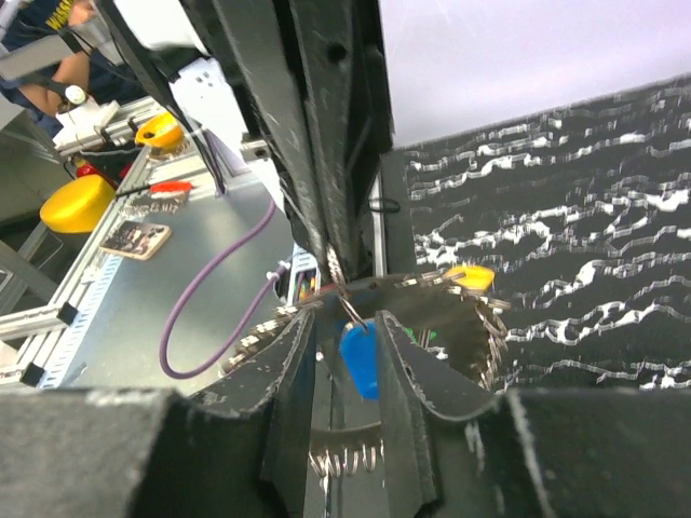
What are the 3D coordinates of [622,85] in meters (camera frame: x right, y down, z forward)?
(0.409, -0.267, 0.627)

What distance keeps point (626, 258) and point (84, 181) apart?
2.48 meters

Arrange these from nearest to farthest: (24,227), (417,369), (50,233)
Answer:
(417,369), (50,233), (24,227)

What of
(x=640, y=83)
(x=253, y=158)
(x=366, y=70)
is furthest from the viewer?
(x=640, y=83)

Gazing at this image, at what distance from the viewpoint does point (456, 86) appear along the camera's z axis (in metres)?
0.68

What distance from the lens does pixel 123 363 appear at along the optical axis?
0.56 m

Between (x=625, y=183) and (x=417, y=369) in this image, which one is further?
(x=625, y=183)

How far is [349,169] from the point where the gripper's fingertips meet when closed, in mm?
58

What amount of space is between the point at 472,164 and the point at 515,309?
258 mm

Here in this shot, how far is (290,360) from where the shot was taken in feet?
0.32

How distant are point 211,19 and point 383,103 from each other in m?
0.08

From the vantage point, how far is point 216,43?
0.552 feet

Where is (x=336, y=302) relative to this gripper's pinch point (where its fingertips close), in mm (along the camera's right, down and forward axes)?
(-3, -5, 10)

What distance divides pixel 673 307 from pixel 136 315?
660 millimetres

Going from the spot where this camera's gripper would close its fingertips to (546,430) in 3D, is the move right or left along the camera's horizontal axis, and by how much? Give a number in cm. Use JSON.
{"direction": "right", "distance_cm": 1.7}

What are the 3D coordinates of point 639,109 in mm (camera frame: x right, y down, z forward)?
(402, -214, 580)

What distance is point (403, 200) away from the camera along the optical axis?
1.999ft

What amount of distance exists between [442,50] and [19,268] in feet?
7.35

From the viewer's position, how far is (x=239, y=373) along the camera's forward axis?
0.09 meters

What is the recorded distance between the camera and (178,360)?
53.6 cm

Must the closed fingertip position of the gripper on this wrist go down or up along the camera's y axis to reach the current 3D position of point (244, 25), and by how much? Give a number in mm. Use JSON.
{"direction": "up", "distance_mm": 106}

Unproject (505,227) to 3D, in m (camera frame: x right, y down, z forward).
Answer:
(0.191, -0.044, 0.515)

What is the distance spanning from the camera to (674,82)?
594 mm

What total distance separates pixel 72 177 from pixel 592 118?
2783 mm

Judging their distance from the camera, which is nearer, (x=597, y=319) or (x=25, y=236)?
(x=597, y=319)

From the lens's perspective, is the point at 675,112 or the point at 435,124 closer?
the point at 675,112

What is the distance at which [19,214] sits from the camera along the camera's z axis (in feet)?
8.32
